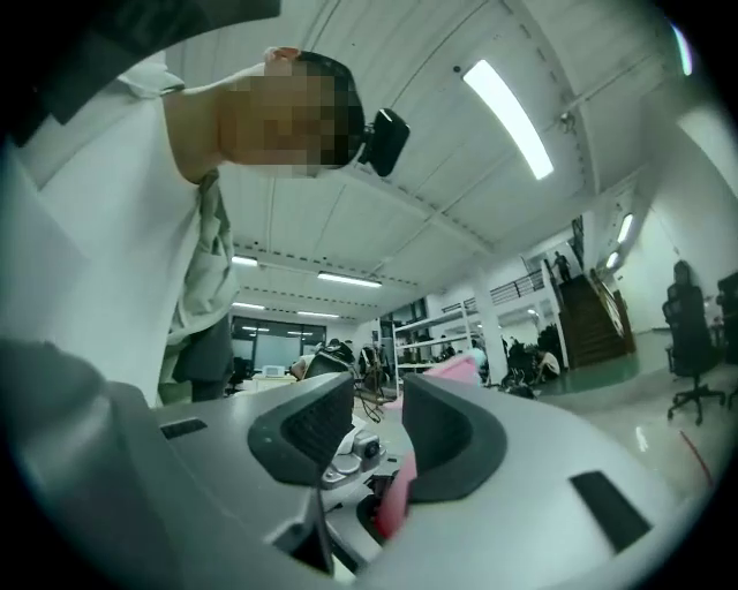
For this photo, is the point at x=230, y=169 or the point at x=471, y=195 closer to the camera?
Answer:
The point at x=230, y=169 is closer to the camera.
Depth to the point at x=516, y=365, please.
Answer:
2.08 m from the camera.
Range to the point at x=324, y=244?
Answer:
Roughly 2.80 m from the viewpoint.
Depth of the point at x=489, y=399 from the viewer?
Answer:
I'd estimate 0.06 m.
